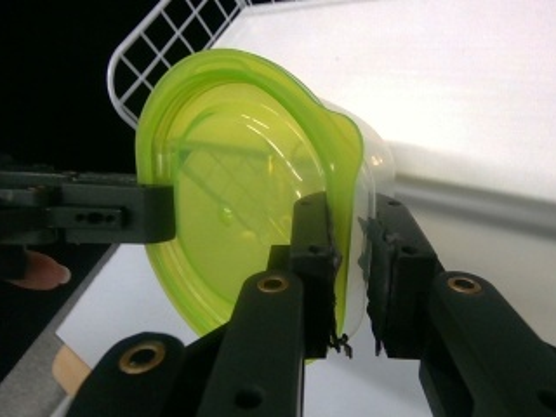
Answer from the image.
(1) how far away is the point at x=501, y=176 from the camera in this shot
Tell me briefly.
Solution: Estimated at 34.0 cm.
(2) Length of the straight line joining the point at x=322, y=332 and the point at x=178, y=157? Tell me briefly.
Solution: Roughly 12.2 cm.
(3) Is it the case that the point at x=468, y=37 is closer to the camera than the lid at x=228, y=193? Write 1 for yes and 0 for no. If something is missing from the image, reply "n/a".
Solution: 0
